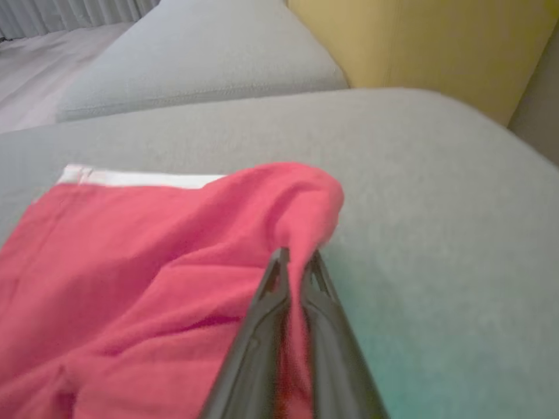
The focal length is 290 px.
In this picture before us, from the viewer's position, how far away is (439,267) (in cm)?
16.3

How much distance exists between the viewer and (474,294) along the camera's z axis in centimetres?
15.0

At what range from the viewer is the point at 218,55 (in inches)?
22.46

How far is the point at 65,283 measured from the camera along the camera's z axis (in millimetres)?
118

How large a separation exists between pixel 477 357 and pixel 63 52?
3.093 meters

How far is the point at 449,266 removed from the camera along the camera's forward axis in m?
0.163

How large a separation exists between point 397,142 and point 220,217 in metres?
0.202

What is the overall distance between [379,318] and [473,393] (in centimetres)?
5.1

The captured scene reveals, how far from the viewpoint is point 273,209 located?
0.122m

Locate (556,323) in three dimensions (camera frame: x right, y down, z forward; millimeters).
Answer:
(147, 60, 136)

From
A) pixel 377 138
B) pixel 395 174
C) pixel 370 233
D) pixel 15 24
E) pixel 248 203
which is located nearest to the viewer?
pixel 248 203

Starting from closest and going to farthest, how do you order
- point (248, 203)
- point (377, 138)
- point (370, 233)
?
point (248, 203), point (370, 233), point (377, 138)

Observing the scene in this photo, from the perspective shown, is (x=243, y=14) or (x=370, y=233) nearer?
(x=370, y=233)

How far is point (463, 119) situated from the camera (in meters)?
0.312

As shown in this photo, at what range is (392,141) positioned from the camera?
0.267 metres

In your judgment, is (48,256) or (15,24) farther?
(15,24)

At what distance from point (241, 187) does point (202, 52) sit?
55.5cm

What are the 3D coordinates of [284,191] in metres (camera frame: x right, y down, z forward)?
(0.002, -0.008, 0.124)

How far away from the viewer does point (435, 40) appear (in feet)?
1.443

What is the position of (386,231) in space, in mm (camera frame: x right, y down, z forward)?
(70, 14, 184)

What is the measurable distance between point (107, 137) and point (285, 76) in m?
0.335

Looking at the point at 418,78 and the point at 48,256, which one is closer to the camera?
the point at 48,256

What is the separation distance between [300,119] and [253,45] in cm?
38.2
